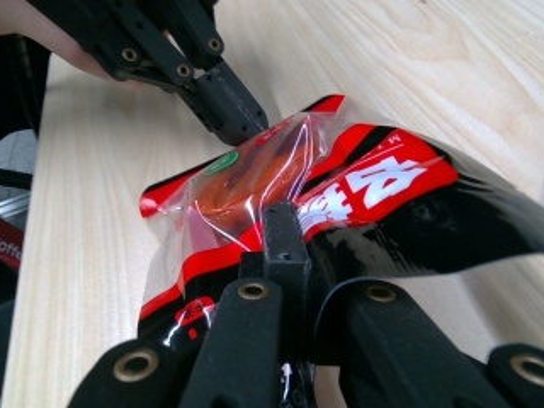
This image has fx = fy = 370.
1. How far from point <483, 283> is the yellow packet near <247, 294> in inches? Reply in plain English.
This image doesn't seem to have a yellow packet in it.
